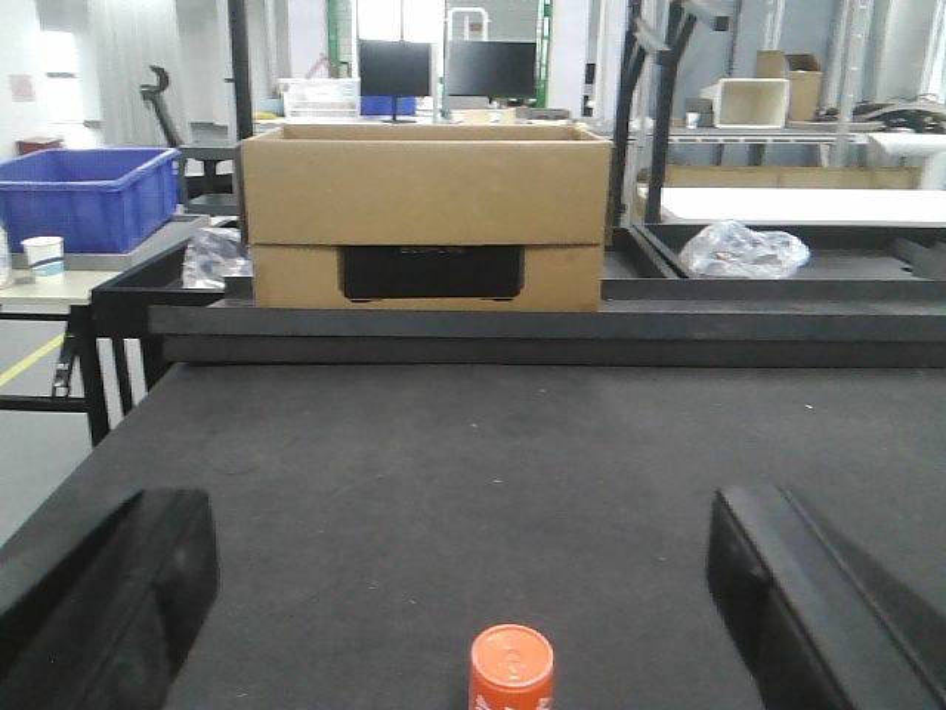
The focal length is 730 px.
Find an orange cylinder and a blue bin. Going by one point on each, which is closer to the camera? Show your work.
Orange cylinder: at (513, 670), depth ≈ 40.0 cm
Blue bin: at (89, 194), depth ≈ 146.2 cm
Comparison: 40.0 < 146.2
Closer to the camera: orange cylinder
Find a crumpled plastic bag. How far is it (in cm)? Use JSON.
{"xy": [750, 246], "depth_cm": 168.9}
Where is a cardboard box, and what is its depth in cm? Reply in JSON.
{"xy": [426, 215], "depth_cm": 92.2}
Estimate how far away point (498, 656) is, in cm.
40.9
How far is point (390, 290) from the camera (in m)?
0.961
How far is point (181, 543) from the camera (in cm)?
9.3
